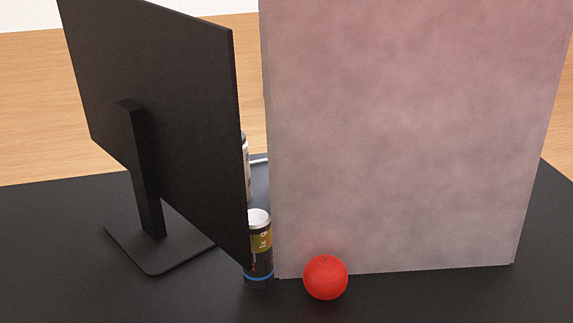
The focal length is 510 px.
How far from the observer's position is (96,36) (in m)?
0.894

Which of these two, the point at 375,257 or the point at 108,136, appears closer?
the point at 375,257

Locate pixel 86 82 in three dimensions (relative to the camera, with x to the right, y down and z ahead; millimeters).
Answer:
(-406, -160, 1031)

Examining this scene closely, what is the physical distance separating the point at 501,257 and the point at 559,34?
394 mm

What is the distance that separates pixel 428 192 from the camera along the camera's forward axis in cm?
80.8

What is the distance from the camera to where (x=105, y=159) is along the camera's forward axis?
2741 millimetres

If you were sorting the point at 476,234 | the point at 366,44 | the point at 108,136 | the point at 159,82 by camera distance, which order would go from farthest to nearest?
1. the point at 108,136
2. the point at 476,234
3. the point at 159,82
4. the point at 366,44

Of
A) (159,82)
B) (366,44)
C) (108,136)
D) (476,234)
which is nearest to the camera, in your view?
(366,44)

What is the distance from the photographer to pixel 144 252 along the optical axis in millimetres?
939

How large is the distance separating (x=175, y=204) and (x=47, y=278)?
0.870ft

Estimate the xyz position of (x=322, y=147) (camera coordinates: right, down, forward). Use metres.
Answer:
(0.054, -0.021, 0.756)

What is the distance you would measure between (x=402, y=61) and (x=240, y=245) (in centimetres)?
34.9

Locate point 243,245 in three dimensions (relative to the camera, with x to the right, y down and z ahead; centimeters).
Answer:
(-6.3, 12.2, 74.1)

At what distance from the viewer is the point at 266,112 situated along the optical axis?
72.6 cm

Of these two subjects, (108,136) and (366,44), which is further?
(108,136)

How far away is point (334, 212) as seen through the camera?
818 mm

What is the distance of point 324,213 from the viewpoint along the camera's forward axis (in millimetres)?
817

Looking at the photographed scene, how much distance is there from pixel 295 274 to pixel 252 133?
211.6 centimetres

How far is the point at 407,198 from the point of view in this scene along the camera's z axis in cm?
81.2

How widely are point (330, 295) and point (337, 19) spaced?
1.382ft

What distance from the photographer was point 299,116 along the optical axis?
28.67 inches

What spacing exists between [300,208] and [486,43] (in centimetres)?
36.3
